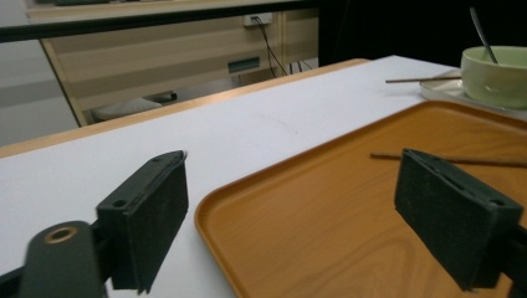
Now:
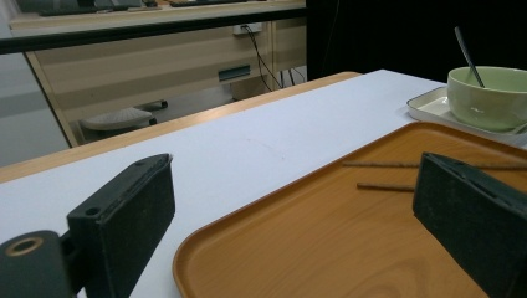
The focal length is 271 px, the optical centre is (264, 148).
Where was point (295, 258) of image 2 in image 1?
[310, 216]
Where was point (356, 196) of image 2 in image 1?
[369, 164]
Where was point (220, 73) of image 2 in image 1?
[230, 65]
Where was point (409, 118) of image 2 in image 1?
[421, 98]
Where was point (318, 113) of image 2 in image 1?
[330, 94]
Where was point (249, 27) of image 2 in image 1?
[259, 19]
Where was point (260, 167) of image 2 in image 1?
[274, 139]
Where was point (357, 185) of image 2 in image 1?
[370, 154]
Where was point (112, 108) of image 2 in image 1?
[124, 98]
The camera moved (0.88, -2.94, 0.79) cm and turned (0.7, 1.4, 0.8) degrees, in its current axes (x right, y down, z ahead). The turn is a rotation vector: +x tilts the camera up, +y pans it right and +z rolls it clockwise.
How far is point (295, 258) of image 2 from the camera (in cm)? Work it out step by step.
Same point in image 1: (310, 216)
Lens distortion: small
Without the rotation = (310, 216) rotated by (-0.7, -1.4, -0.8) degrees = (304, 219)
Disparity in y = 219 − 258 = -39 px
Pixels from centre = 219 − 148 = 71 px
Depth = (focal length × move down − pixels from centre × move ahead) / disparity = (271 × (-2.94) − 71 × 0.79) / (-39) = (-796.74 − 56.09) / (-39) = -852.83 / (-39) = 21.9 cm
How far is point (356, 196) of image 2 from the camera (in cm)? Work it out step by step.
Same point in image 1: (369, 164)
Lens distortion: small
Without the rotation = (369, 164) rotated by (-0.7, -1.4, -0.8) degrees = (362, 166)
Disparity in y = 166 − 196 = -30 px
Pixels from centre = 166 − 148 = 18 px
Depth = (focal length × move down − pixels from centre × move ahead) / disparity = (271 × (-2.94) − 18 × 0.79) / (-30) = (-796.74 − 14.22) / (-30) = -810.96 / (-30) = 27.0 cm
